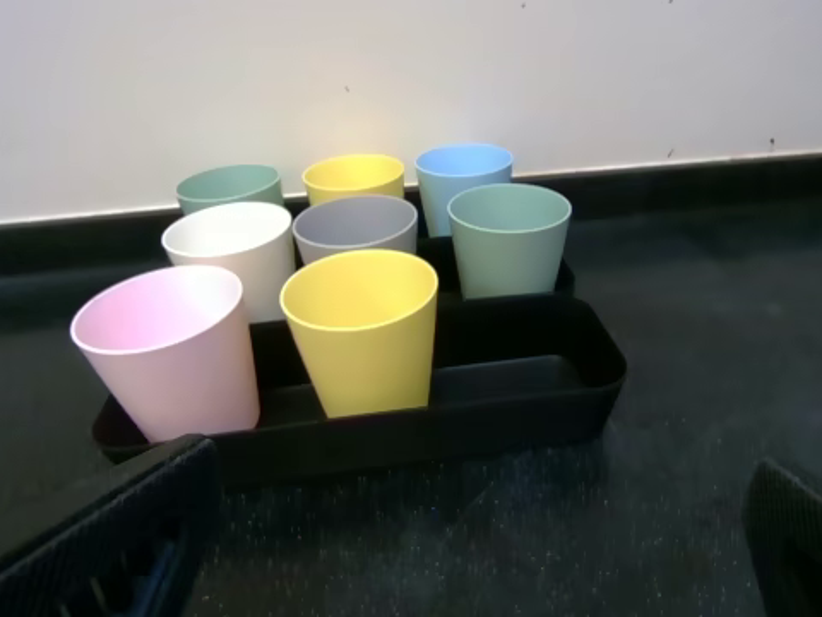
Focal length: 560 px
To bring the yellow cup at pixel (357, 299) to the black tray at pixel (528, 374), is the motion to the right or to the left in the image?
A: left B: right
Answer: B
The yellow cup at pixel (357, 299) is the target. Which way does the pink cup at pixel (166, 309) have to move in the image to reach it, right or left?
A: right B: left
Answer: A
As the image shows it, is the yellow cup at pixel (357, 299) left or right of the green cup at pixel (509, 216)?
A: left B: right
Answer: A
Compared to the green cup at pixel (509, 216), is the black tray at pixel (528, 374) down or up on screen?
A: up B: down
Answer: B
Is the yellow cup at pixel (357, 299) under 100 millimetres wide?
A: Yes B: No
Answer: A
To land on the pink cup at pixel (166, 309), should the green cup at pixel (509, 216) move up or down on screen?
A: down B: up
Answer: A
